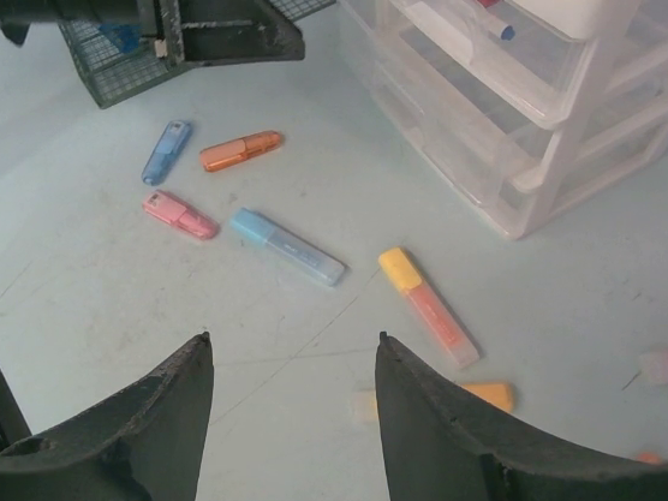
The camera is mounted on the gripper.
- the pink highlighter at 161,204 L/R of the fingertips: left
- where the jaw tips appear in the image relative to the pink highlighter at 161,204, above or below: below
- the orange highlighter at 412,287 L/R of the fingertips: right
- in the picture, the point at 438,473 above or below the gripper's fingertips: below
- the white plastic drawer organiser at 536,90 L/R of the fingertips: right
